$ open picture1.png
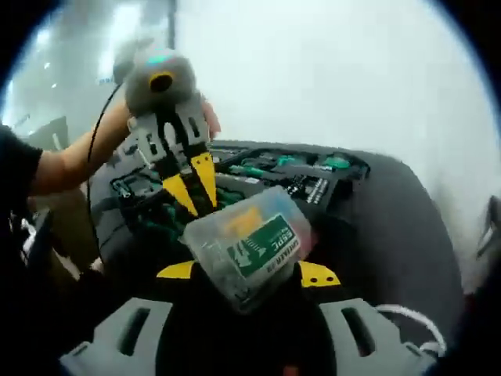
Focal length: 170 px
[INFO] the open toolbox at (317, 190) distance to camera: 0.228 meters.
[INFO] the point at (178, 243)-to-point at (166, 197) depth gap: 0.092 meters.
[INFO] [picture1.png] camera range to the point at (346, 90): 0.436 meters.
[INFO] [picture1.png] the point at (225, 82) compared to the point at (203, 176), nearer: The point at (203, 176).
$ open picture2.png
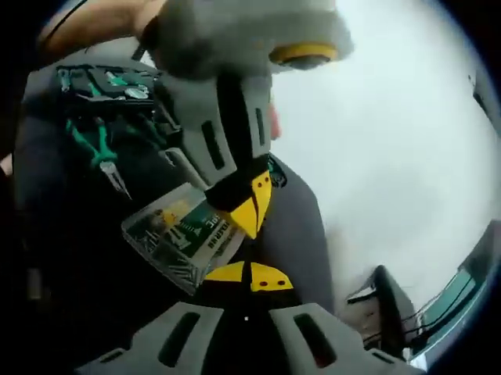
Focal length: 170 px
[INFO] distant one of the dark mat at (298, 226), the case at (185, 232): The dark mat.
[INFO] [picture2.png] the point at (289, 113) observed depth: 0.587 meters.
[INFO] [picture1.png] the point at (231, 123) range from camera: 0.804 meters.
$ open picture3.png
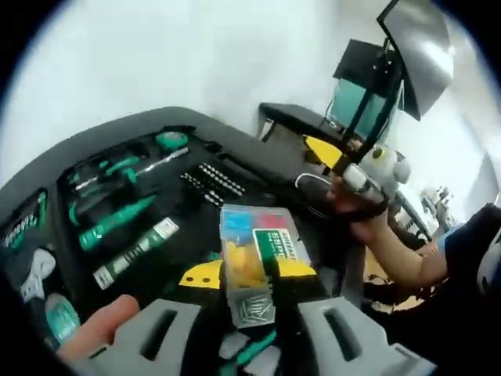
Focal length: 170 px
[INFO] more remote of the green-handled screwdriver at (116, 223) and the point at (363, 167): The point at (363, 167).
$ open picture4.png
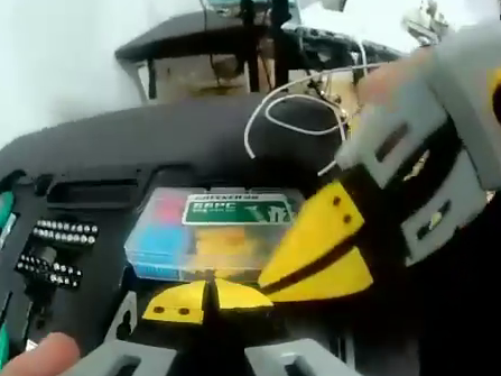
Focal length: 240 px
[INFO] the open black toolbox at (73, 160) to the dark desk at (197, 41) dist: 0.760 meters.
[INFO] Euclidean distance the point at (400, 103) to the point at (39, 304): 0.248 meters.
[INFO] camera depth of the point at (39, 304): 0.101 meters.
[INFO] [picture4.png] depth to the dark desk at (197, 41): 0.765 meters.
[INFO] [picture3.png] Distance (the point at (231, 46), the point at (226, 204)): 0.720 meters.
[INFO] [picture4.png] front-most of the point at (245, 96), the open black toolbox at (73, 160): The open black toolbox at (73, 160).
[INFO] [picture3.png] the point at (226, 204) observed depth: 0.195 meters.
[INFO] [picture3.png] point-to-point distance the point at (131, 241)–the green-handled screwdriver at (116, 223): 0.029 meters.
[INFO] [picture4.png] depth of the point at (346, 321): 0.109 meters.
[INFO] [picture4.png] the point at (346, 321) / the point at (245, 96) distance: 0.301 meters.
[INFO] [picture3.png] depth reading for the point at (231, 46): 0.524 meters.
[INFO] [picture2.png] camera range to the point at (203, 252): 0.114 meters.
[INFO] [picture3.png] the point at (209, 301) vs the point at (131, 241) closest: The point at (209, 301).
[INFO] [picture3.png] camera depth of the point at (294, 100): 1.425 meters.
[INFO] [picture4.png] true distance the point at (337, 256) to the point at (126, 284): 0.121 meters.
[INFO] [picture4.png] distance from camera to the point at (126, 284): 0.124 meters.
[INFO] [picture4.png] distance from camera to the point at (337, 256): 0.093 meters.
